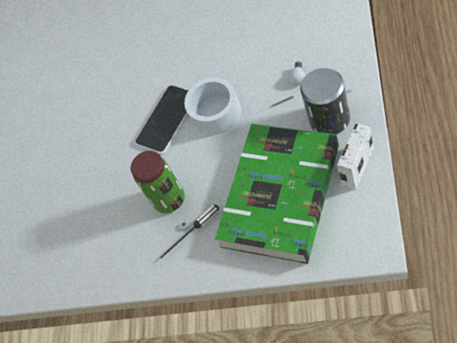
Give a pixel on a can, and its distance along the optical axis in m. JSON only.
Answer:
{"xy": [325, 101], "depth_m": 1.314}

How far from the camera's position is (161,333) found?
0.719 m

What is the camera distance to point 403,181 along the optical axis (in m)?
2.261

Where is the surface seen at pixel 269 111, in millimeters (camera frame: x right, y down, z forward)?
(75, -110, 1463)

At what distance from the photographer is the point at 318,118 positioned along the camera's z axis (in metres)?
1.360

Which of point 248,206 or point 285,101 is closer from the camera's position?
point 248,206

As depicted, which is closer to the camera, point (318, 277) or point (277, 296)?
point (318, 277)

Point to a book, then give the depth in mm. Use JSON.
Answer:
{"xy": [278, 193], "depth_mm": 1336}

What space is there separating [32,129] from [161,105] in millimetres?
270

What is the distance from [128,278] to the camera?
1366 millimetres

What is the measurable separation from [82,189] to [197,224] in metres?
0.250

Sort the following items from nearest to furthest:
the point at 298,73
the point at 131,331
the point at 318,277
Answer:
the point at 131,331 < the point at 318,277 < the point at 298,73

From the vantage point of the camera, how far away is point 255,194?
134.6 centimetres

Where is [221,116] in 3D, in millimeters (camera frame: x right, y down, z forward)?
(-12, -98, 1424)

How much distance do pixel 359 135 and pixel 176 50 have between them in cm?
46.0

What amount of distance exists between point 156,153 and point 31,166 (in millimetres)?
335

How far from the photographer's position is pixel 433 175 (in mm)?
2248

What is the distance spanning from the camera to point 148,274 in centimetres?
136.1

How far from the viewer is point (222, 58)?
5.083ft
